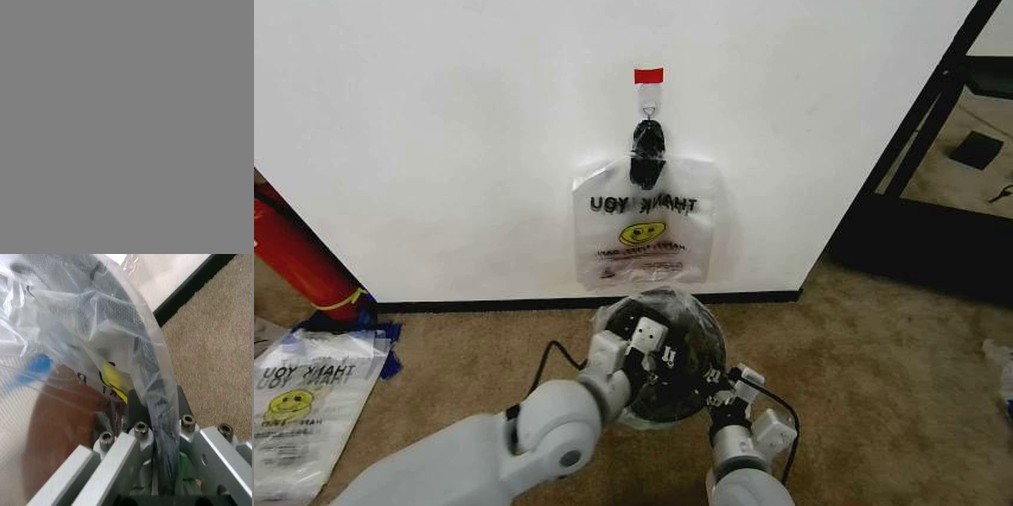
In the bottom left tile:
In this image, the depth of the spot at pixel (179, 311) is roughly 497 mm.
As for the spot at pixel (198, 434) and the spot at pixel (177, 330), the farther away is the spot at pixel (177, 330).
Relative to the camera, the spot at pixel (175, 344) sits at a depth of 470 mm.
